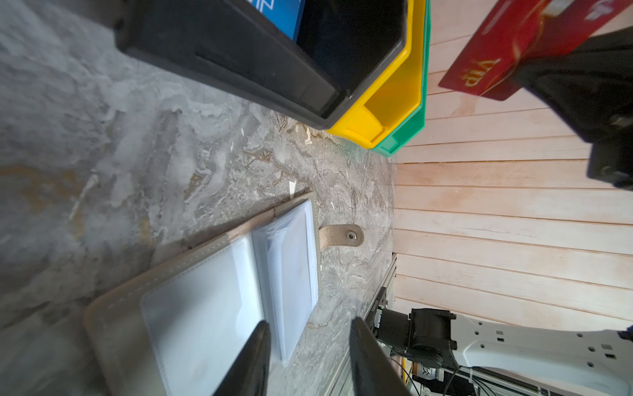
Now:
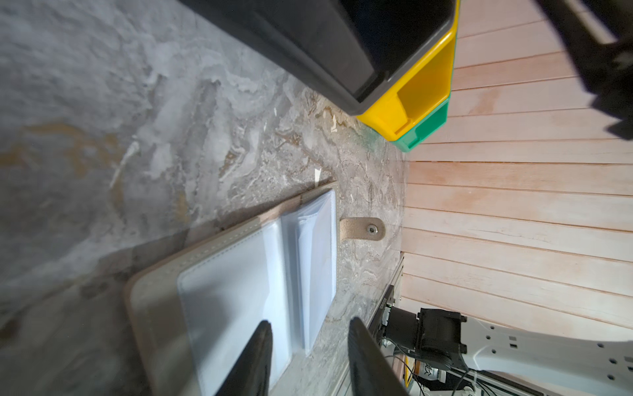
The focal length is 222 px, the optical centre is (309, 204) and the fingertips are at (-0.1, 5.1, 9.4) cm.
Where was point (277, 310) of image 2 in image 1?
[252, 321]
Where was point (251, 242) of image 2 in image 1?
[219, 258]
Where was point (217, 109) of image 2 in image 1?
[179, 136]
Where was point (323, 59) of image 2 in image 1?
[279, 86]
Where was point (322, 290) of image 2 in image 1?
[299, 299]
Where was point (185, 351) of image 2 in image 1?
[151, 367]
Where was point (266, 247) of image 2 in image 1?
[236, 262]
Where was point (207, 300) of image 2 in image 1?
[173, 316]
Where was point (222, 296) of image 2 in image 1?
[190, 311]
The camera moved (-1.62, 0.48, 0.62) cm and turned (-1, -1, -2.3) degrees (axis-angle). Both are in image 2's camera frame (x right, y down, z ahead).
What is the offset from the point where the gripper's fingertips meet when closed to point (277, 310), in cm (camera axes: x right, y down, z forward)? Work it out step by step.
Same point in image 1: (252, 321)
Lens distortion: small
Corrected for the turn = (252, 321) rotated by (1, 1, 2.3) degrees = (252, 313)
Disparity in x = 252 - 277 = -25 px
Pixels from centre = 252 - 309 = -57 px
Depth = (focal length * move right - pixels from centre * move ahead) / disparity = (222 * (-1.62) - (-57) * 0.62) / (-25) = (-359.64 - (-35.34)) / (-25) = -324.3 / (-25) = 13.0 cm
Right of the camera: about -1.9 cm
Down from the camera: about 5.8 cm
From the fingertips = (right, down, depth) - fingertips = (-1.9, 5.8, 13.0) - (-0.1, 5.1, 9.4) = (-1.8, 0.7, 3.6) cm
Between the fingers? no
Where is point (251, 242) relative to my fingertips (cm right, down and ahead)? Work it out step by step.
Same point in image 1: (219, 258)
Lens distortion: small
Corrected for the turn = (219, 258) rotated by (1, 1, 2.3) degrees = (222, 250)
Disparity in x = 222 - 251 = -29 px
Pixels from centre = 222 - 309 = -87 px
Depth = (focal length * move right - pixels from centre * move ahead) / disparity = (222 * (-1.62) - (-87) * 0.62) / (-29) = (-359.64 - (-53.94)) / (-29) = -305.7 / (-29) = 10.5 cm
Right of the camera = (x - centre x) * depth / focal length = (251 - 309) * 10.5 / 222 = -2.7 cm
Down from the camera = (y - centre y) * depth / focal length = (242 - 204) * 10.5 / 222 = 1.8 cm
From the fingertips = (right, down, depth) - fingertips = (-2.7, 1.8, 10.5) - (-0.1, 5.1, 9.4) = (-2.6, -3.3, 1.1) cm
Between the fingers? no
